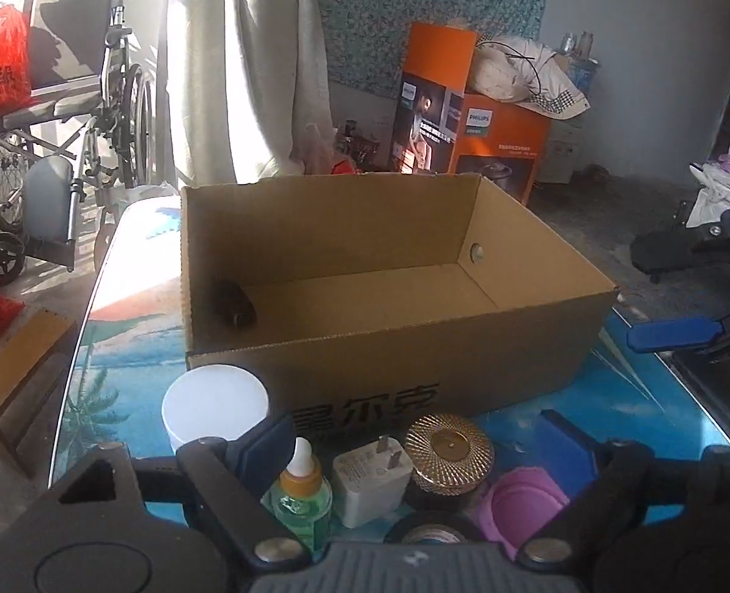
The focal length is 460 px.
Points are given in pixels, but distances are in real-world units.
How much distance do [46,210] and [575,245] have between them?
1841 millimetres

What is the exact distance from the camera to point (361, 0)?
67.73 inches

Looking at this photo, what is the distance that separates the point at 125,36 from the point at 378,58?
3.736 feet

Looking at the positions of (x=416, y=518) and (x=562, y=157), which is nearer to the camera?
(x=416, y=518)

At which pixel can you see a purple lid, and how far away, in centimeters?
[523,508], 27.1 centimeters

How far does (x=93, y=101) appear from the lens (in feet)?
3.432

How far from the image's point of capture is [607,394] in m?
0.391

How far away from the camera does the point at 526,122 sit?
149.0 centimetres

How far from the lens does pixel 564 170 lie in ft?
7.639

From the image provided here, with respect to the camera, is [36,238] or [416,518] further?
[36,238]

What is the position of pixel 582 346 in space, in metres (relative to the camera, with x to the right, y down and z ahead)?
(0.183, 0.042, 0.354)

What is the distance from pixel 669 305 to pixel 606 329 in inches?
50.68

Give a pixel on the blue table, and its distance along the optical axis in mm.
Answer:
(123,413), 314 mm

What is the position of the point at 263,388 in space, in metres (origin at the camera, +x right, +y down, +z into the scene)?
(-0.050, 0.044, 0.215)

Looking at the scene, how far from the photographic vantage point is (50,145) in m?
1.229

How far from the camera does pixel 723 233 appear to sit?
0.163 meters

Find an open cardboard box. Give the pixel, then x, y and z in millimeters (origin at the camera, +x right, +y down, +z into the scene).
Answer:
(410,346), at (27, 29, 269)

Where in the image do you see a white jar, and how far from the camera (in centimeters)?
[214,404], 20.4 centimeters

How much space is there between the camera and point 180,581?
0.052 m

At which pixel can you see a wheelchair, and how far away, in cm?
(62, 138), 124.8 cm

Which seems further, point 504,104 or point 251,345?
point 504,104

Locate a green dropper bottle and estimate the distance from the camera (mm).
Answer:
(300, 496), 214 mm

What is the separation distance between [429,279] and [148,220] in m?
0.377
